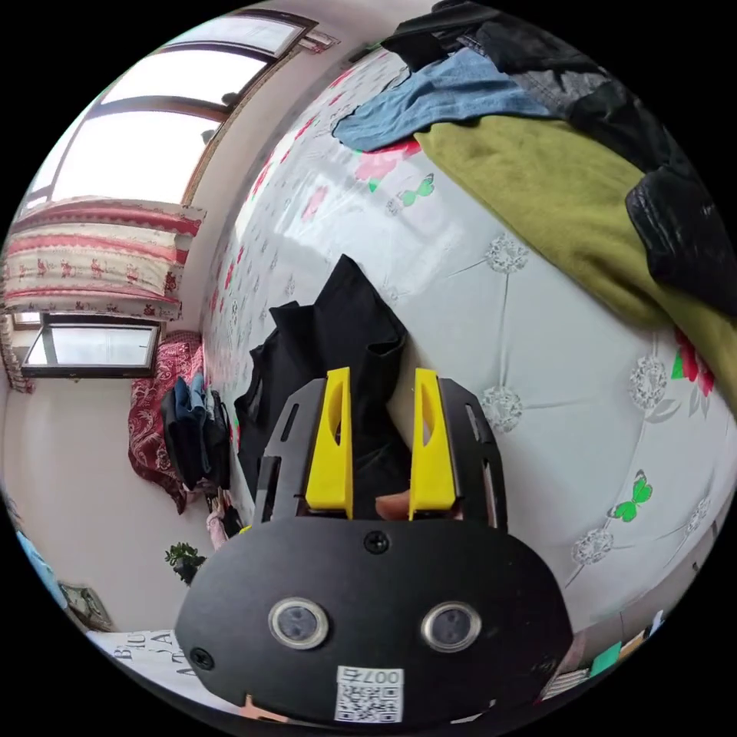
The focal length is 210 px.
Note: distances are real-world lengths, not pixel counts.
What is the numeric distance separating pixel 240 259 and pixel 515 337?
952 millimetres

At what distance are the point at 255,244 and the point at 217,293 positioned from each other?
69.7 cm

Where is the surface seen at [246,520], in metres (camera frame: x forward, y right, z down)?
(0.654, -0.490, 0.572)

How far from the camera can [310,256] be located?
317mm

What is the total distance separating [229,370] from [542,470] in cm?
84.4

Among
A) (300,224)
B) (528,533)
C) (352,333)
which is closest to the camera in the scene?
(528,533)

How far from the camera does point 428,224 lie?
17.5 centimetres

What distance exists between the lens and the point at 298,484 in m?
0.064

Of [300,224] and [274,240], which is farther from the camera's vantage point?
[274,240]

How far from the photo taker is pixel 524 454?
12.2 cm

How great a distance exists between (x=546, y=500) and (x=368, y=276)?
265 millimetres

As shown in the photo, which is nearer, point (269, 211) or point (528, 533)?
point (528, 533)

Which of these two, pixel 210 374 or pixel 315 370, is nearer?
pixel 315 370

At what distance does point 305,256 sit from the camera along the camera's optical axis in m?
0.327

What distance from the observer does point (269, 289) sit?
1.424ft

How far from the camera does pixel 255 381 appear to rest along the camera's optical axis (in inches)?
17.81

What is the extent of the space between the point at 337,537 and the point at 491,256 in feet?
0.634

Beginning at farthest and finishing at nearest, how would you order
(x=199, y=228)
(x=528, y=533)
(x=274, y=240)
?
(x=199, y=228)
(x=274, y=240)
(x=528, y=533)

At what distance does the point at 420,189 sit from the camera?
0.179 m

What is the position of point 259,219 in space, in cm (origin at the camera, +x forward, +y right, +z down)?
(59.1, -39.6, -55.7)

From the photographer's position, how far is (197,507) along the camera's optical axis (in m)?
1.117

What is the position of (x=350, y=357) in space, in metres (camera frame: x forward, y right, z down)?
(0.233, -0.021, -0.020)

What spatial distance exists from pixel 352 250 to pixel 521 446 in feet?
0.895
